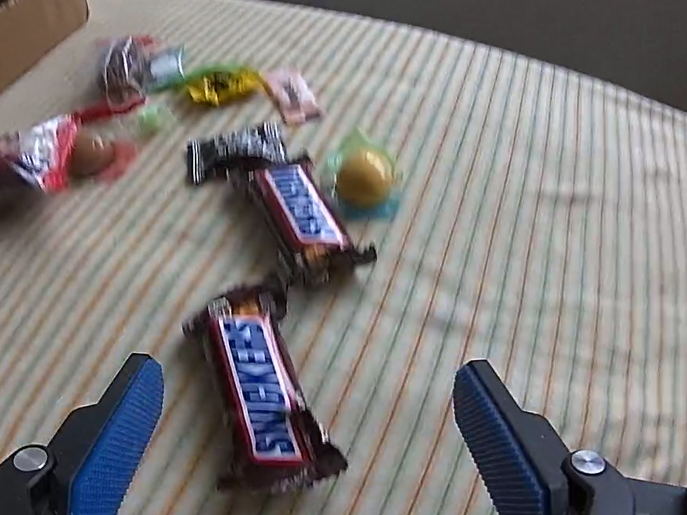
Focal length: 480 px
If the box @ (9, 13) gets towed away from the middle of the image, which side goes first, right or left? left
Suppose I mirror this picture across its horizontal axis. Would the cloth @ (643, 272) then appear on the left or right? right
